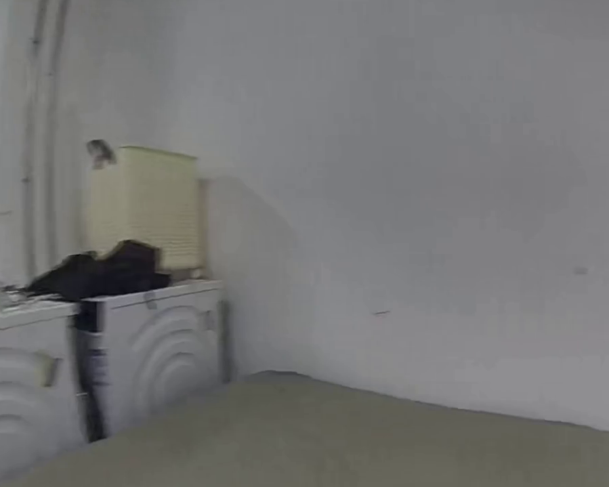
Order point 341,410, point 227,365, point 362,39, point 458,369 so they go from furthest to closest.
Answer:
point 227,365 → point 362,39 → point 458,369 → point 341,410

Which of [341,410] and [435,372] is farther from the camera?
[435,372]

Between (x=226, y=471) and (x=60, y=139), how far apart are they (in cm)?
173.9

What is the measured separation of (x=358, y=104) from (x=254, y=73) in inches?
18.09

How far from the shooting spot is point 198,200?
5.042 feet

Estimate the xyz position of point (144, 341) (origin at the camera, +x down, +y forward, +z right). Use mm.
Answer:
(275, 1032, -469)

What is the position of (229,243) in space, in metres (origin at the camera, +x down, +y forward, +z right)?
(-0.004, 1.533, -0.299)

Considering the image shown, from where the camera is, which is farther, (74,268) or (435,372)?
(435,372)

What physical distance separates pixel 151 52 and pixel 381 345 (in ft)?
5.63

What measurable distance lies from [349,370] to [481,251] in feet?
1.99

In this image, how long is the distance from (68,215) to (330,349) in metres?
1.39

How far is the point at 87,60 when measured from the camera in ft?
5.77

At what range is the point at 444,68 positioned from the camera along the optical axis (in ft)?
3.93

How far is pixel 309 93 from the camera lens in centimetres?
139.6

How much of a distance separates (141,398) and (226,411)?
0.882 ft

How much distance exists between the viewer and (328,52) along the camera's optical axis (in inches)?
53.61

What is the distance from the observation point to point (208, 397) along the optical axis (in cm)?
106.1

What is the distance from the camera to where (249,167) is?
1.50 metres

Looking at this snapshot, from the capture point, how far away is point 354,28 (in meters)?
1.32

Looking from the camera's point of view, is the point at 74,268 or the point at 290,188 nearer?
the point at 74,268

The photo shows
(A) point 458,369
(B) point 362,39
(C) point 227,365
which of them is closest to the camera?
(A) point 458,369

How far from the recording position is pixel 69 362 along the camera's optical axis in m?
0.79

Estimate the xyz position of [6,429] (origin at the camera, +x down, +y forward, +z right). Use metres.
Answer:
(0.382, 0.600, -0.662)
